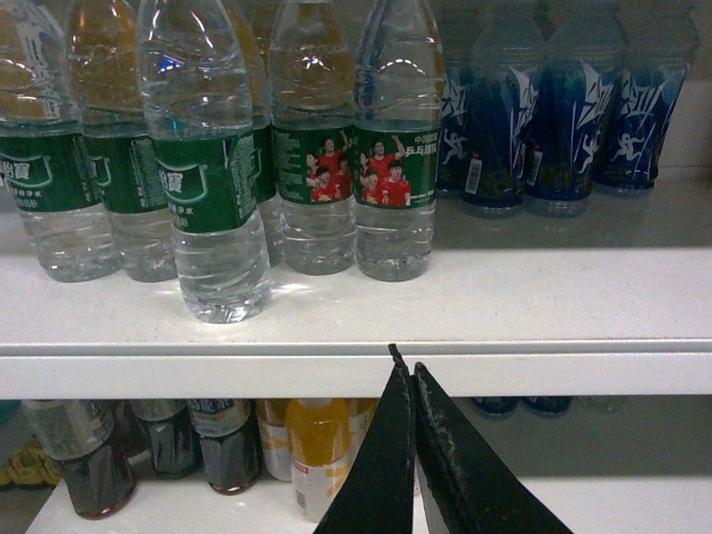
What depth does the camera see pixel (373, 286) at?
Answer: 355 mm
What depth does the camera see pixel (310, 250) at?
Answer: 359 mm
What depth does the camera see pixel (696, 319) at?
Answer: 314 mm
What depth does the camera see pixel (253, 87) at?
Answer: 307 mm
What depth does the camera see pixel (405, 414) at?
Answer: 80 mm
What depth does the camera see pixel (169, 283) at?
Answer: 356 mm
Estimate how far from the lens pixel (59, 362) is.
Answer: 285 mm
